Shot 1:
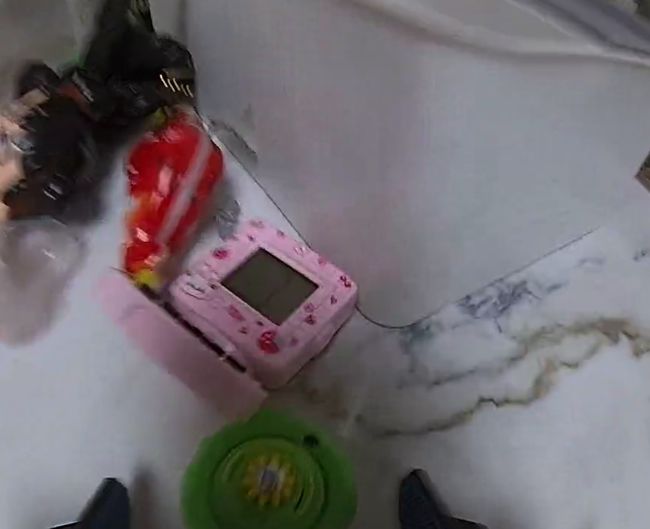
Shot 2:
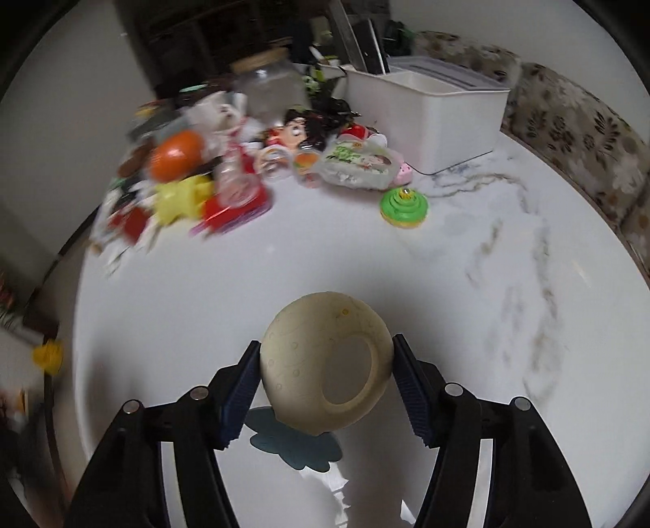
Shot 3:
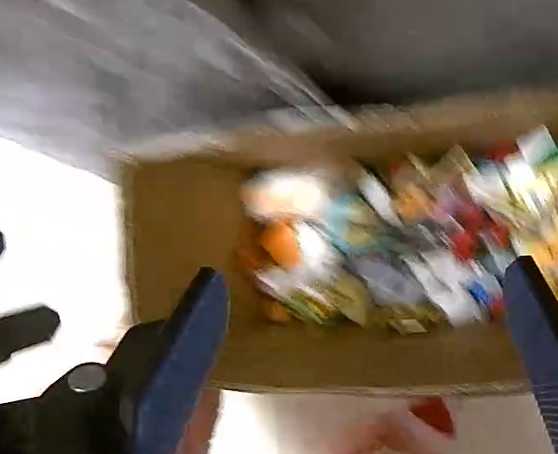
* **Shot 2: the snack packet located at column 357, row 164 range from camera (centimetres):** 20.7
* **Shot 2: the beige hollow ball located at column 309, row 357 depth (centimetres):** 9.5
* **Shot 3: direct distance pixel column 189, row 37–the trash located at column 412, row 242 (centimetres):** 33.5
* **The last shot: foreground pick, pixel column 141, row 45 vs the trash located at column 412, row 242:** pixel column 141, row 45
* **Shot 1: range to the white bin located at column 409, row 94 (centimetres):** 9.3
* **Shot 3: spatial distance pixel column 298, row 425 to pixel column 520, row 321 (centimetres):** 68.2
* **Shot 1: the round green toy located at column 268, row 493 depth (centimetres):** 9.9
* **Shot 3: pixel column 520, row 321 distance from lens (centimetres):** 10.5
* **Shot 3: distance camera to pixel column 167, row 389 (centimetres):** 9.0
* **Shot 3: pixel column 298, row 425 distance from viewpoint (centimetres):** 73.0
